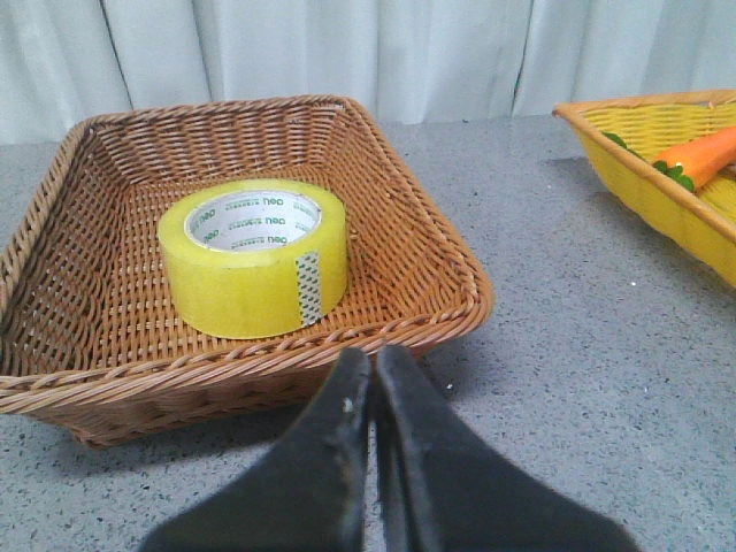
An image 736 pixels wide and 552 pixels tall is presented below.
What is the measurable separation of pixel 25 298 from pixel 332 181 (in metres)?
0.26

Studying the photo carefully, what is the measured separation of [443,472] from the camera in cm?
6.6

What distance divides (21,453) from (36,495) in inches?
1.13

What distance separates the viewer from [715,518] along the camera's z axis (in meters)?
0.25

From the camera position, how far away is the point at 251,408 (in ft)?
0.95

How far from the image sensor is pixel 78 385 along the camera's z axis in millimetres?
221

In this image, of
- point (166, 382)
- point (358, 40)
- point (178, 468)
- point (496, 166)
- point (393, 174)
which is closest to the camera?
point (166, 382)

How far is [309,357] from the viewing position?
0.790 feet

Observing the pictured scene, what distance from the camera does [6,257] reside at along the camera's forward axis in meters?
0.30

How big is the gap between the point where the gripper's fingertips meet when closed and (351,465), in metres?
0.05

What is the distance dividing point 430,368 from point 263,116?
296 mm

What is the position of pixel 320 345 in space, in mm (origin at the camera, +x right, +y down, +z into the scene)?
(-21, 40, 244)

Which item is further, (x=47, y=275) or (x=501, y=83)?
(x=501, y=83)

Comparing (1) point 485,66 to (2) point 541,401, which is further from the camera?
(1) point 485,66

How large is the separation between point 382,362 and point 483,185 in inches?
17.54

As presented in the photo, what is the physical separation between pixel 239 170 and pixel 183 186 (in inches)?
2.04

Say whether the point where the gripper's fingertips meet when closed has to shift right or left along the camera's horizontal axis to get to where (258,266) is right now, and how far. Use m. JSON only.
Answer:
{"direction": "left", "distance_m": 0.057}

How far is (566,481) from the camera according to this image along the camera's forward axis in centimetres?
26.5

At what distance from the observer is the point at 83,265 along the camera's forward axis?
1.178ft

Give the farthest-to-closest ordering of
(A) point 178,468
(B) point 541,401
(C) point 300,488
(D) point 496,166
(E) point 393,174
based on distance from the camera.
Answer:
(D) point 496,166 → (E) point 393,174 → (B) point 541,401 → (A) point 178,468 → (C) point 300,488

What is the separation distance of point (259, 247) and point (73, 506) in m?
0.19

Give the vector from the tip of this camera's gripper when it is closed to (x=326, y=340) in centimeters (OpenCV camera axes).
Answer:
(-1.8, 0.5, 13.1)

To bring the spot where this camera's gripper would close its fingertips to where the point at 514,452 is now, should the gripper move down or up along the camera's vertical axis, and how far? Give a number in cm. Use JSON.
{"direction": "down", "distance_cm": 6.4}

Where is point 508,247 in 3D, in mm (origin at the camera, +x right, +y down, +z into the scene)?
(107, -4, 435)

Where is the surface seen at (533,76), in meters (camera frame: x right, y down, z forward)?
(0.190, -0.204, 0.658)

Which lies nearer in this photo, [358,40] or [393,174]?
[393,174]

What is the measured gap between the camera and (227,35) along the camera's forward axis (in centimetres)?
58.0
